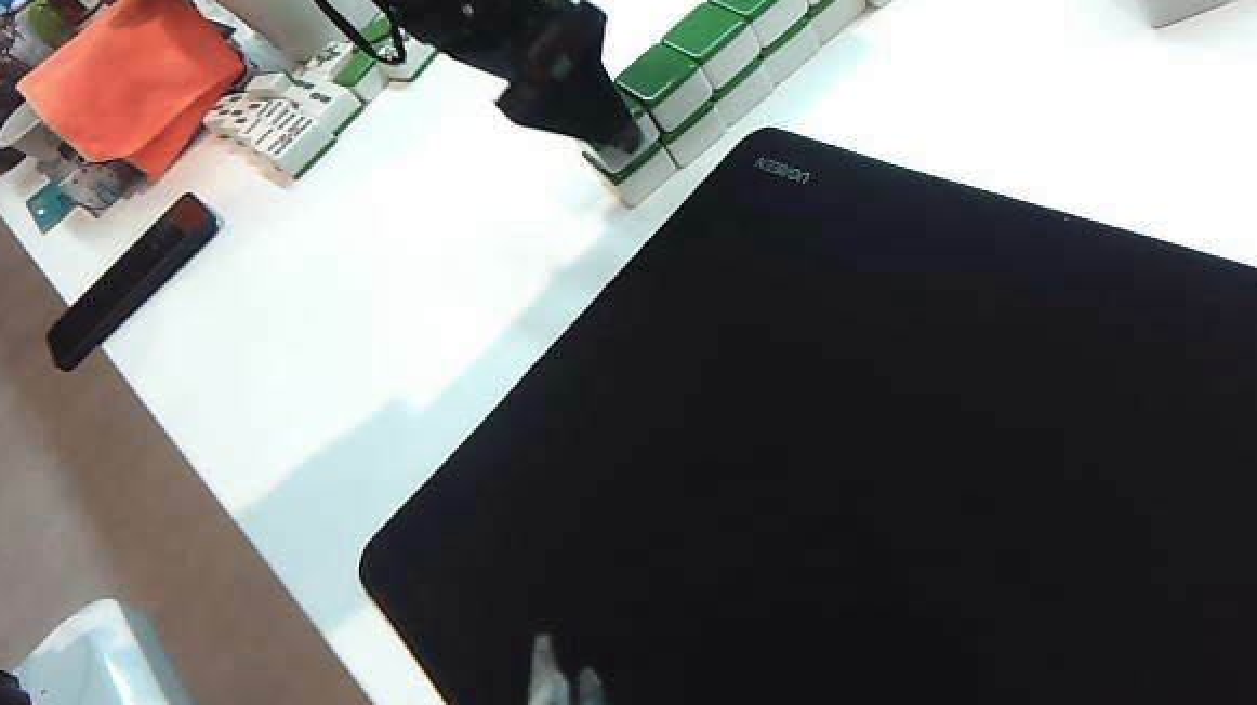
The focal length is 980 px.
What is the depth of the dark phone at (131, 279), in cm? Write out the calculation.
Actual size ≈ 15.5 cm
Edge pixels: (52, 355), (207, 207)
Size in pixels = √((207 - 52)² + (355 - 207)²) = 214 px
Distance from the camera = focal length · actual size / size in pixels = 980 · 15.5 / 214 = 71.0 cm
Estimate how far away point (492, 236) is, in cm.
56.0
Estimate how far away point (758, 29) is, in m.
0.50
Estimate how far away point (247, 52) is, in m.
0.94
